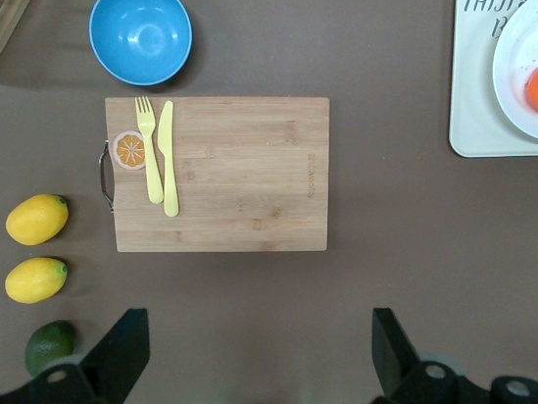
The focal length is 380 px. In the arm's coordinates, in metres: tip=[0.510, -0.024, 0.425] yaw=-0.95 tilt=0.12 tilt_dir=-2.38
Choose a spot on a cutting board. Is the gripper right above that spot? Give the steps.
Cutting board: at (250, 154)
Where the gripper would land: (273, 158)
Gap right in the picture: about -0.035 m
Gap up in the picture: about 0.008 m
Picture right, in the arm's axes = (cos(yaw), sin(yaw)) = (cos(-0.95), sin(-0.95)) = (0.582, -0.813)
Picture up, in the arm's axes = (-sin(yaw), cos(yaw)) = (0.813, 0.582)
Move = gap right * picture right + gap up * picture up = -0.035 * (0.582, -0.813) + 0.008 * (0.813, 0.582) = (-0.014, 0.033) m
Target = tip + move = (0.510, -0.024) + (-0.014, 0.033) = (0.496, 0.009) m
Length of the move = sqrt((-0.014)^2 + 0.033^2) = 0.036 m
Lined up (within 0.02 m)? 0.036 >= 0.02, so no
